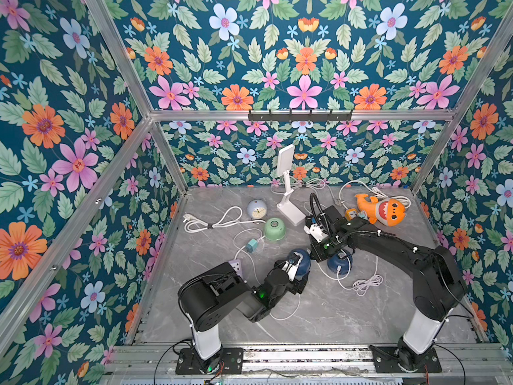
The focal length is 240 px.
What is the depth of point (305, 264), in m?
0.831
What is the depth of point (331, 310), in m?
0.852
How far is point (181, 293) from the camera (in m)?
0.496
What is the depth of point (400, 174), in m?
1.209
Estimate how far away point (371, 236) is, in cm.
59.9
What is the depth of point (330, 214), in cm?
72.7
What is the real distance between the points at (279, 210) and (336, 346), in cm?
58.9
